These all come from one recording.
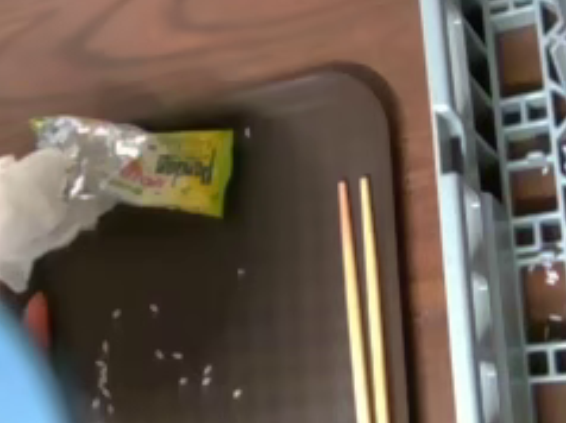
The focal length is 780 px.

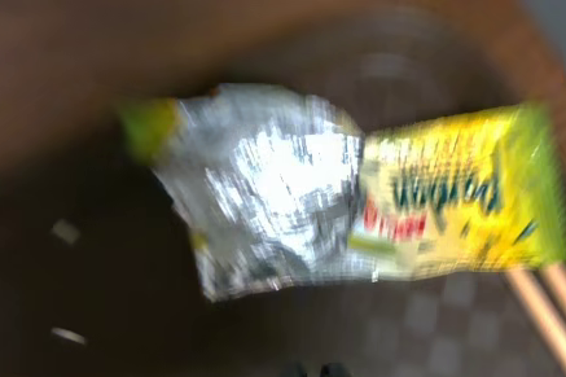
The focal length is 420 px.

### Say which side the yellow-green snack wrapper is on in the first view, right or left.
Left.

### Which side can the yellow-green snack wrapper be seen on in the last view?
Right.

